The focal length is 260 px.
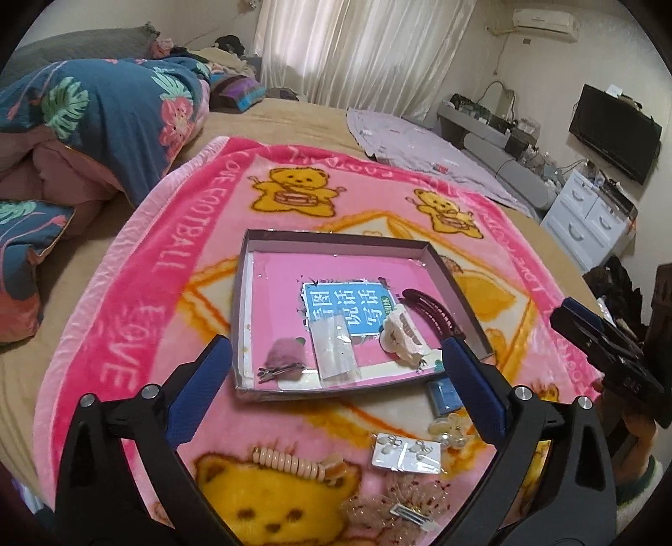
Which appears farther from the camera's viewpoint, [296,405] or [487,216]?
[487,216]

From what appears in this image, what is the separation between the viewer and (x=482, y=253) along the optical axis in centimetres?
51.6

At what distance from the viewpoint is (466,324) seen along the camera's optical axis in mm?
331

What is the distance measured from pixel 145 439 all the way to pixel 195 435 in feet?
0.623

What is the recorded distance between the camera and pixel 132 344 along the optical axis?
219mm

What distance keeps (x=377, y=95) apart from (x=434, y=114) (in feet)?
2.420

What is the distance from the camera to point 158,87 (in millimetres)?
309

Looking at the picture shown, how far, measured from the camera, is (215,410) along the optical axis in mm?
200

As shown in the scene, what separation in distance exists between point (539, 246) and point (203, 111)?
105.2 centimetres

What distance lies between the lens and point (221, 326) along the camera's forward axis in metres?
0.272

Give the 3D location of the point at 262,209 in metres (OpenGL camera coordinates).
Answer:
(-0.130, 0.104, -0.446)

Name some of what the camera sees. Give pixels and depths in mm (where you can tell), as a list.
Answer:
- coiled hair tie (290, 462)
- pink pom-pom clip (282, 357): 229 mm
- shallow grey box lid (336, 246): 394 mm
- dark red hair clip (424, 308): 345 mm
- pink bear-print blanket (176, 234): 356 mm
- earring card (406, 453): 185 mm

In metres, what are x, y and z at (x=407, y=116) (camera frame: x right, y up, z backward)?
(0.798, 1.657, -2.424)

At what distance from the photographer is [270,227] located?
16.41 inches

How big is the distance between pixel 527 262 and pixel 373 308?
0.514m

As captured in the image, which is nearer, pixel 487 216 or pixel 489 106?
pixel 487 216

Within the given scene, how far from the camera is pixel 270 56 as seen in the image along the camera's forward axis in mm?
1843

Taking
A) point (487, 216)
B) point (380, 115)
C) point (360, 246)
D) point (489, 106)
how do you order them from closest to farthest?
point (360, 246) → point (487, 216) → point (380, 115) → point (489, 106)
